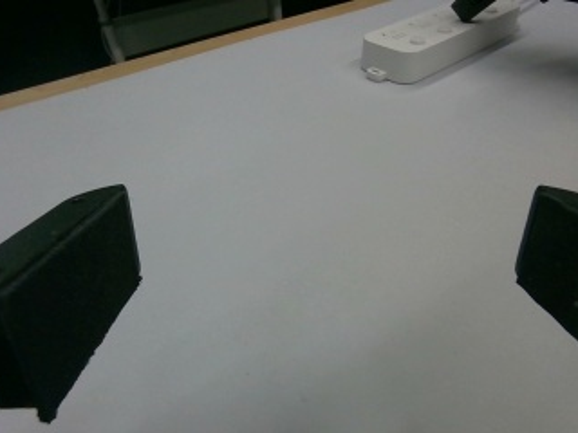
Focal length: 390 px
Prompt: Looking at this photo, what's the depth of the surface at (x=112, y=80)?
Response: I'd estimate 44.8 cm.

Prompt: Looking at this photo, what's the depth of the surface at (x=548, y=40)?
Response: I'd estimate 43.7 cm.

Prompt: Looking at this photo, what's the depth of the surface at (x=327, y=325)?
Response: I'd estimate 19.4 cm.

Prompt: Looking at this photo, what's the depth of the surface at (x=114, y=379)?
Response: I'd estimate 18.3 cm.

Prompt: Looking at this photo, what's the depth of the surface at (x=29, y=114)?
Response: I'd estimate 39.7 cm.

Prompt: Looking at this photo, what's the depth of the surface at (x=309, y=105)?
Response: I'd estimate 36.4 cm.

